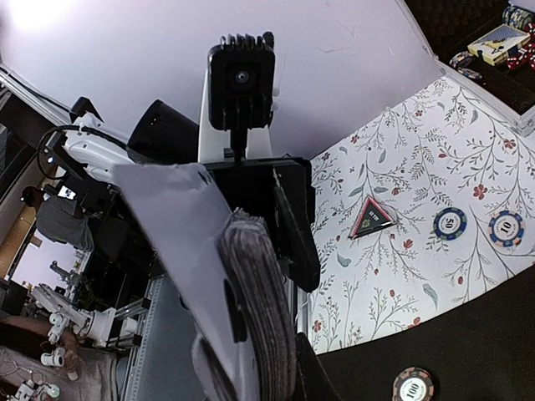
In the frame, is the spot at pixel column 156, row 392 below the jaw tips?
yes
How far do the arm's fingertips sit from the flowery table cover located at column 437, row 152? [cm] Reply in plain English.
roughly 34.3cm
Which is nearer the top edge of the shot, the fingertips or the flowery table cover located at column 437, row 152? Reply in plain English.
The flowery table cover located at column 437, row 152 is closer to the top edge than the fingertips.
